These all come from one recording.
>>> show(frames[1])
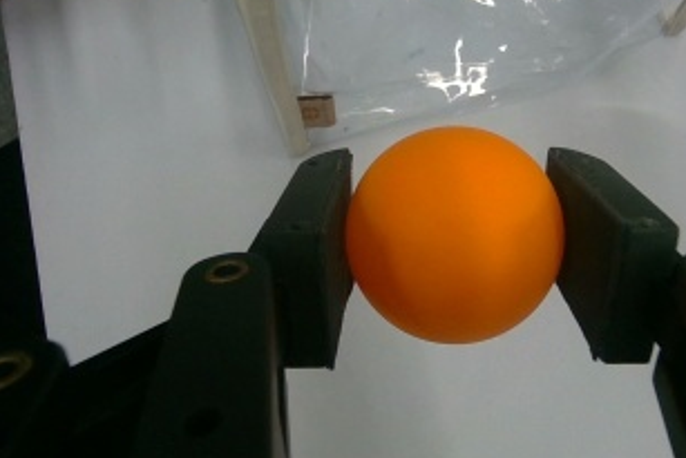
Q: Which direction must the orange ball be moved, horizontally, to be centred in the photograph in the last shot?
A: left
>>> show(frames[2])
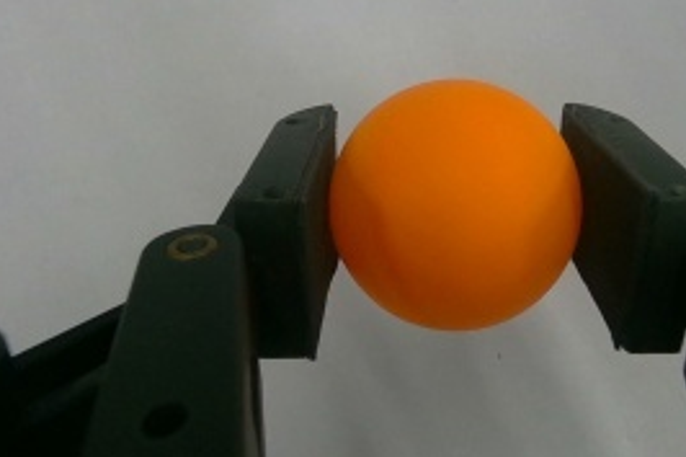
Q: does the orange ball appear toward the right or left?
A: right
